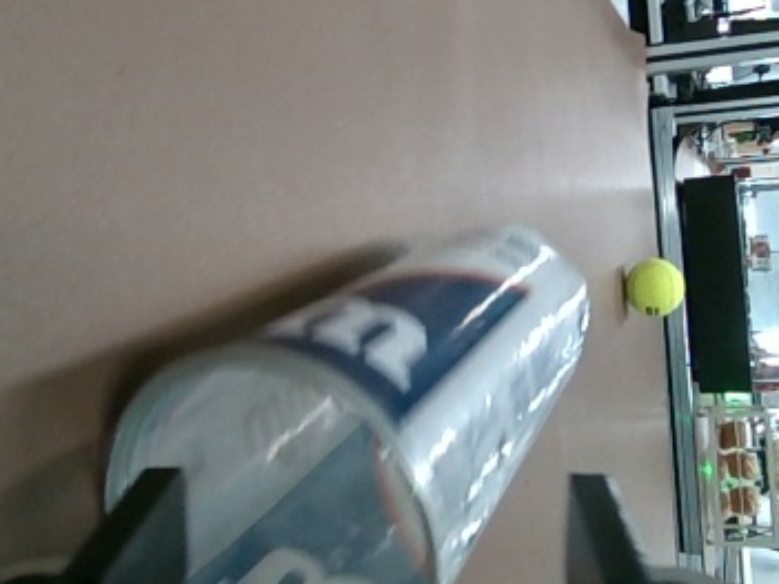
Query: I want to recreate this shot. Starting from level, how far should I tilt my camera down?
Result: 23 deg
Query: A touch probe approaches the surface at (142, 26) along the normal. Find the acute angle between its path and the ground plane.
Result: 90 deg
